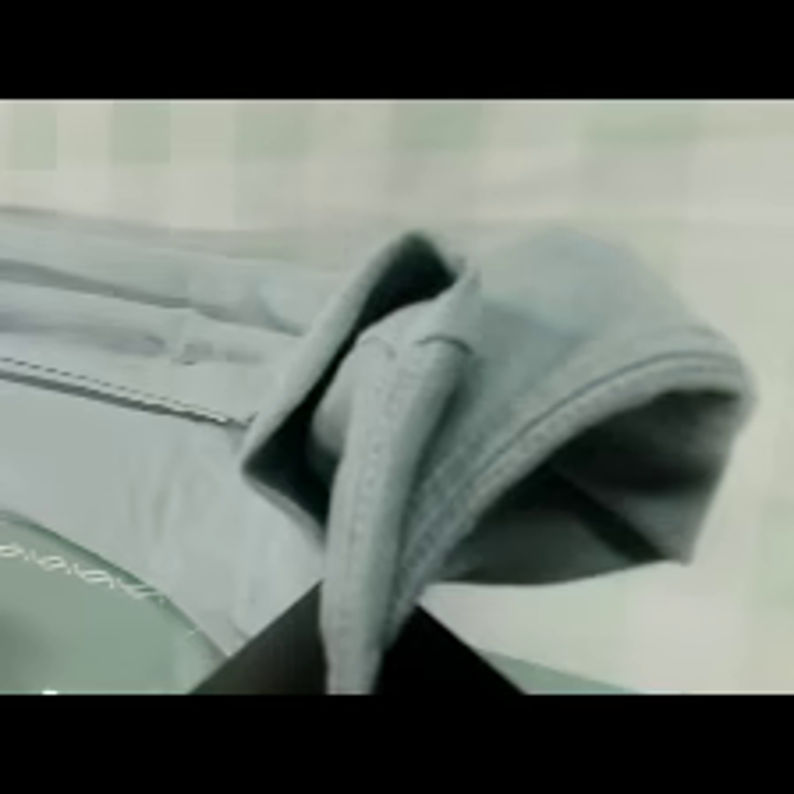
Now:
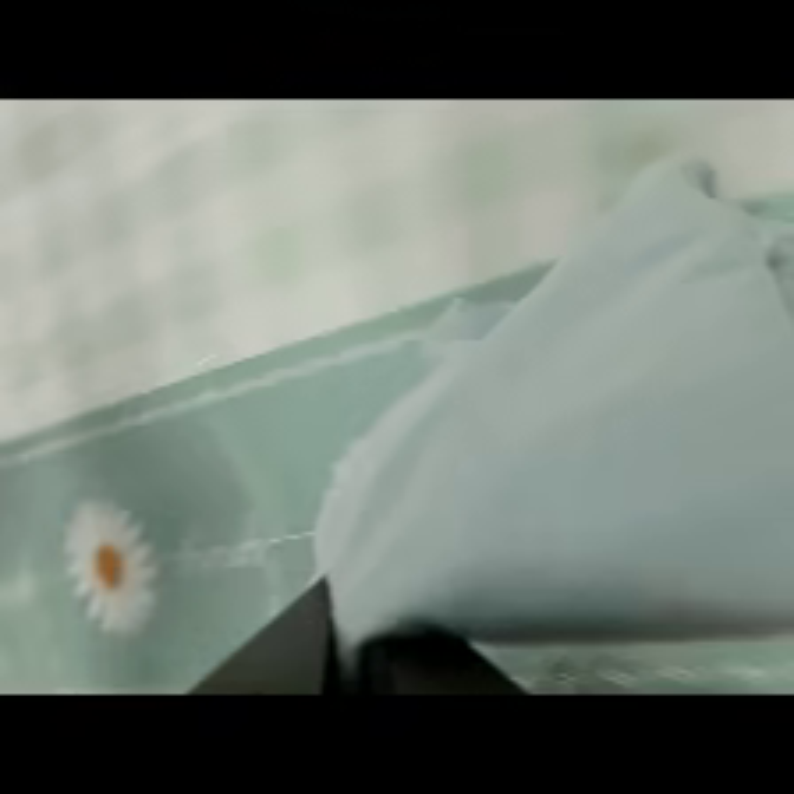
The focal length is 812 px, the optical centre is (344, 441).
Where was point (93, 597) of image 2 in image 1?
out of view
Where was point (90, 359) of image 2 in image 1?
out of view
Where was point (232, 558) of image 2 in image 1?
out of view
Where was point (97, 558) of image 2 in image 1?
out of view
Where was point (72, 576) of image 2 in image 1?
out of view
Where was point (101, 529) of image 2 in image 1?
out of view
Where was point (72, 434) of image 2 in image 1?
out of view
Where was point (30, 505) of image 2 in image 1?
out of view
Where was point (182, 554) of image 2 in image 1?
out of view
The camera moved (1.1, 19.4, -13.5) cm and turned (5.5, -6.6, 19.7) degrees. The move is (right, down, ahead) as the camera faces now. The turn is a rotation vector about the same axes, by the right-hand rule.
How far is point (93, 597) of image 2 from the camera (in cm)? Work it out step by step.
Same point in image 1: out of view, so can't triangulate
Estimated depth: about 73.3 cm
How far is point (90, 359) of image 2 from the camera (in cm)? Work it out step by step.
Same point in image 1: out of view, so can't triangulate
Estimated depth: about 68.6 cm
